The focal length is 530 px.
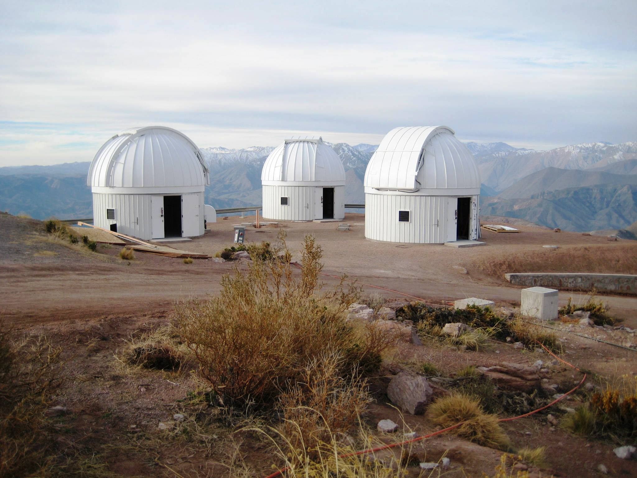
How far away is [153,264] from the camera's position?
13398mm

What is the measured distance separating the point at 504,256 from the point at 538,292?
7152 mm

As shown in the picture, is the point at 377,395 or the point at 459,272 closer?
the point at 377,395

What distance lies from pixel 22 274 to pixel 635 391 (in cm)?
1004

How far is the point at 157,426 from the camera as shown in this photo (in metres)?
4.22

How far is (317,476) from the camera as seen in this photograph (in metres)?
3.30

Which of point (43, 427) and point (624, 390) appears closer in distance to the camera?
point (43, 427)

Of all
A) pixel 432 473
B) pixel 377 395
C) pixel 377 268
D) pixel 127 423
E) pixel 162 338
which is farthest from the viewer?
pixel 377 268

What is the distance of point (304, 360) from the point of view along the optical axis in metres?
4.75

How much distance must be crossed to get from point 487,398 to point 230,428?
255 cm

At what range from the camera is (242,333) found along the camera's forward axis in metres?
4.37

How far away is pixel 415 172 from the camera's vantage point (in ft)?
64.4

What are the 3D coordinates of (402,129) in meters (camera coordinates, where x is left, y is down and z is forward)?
(-3.44, -4.49, 21.88)

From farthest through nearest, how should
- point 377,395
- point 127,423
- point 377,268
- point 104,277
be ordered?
point 377,268, point 104,277, point 377,395, point 127,423

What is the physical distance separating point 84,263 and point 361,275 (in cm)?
664

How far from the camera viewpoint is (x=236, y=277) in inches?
212

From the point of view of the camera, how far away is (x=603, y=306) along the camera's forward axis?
11.0 metres

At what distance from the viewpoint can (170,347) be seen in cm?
577

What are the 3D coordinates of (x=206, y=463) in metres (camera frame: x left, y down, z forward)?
(0.78, 1.57, 3.72)

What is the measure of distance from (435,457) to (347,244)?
638 inches

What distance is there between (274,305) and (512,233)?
21.4 meters

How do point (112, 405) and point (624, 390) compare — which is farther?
point (624, 390)

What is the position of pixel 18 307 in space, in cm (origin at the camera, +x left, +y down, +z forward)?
(419, 96, 743)
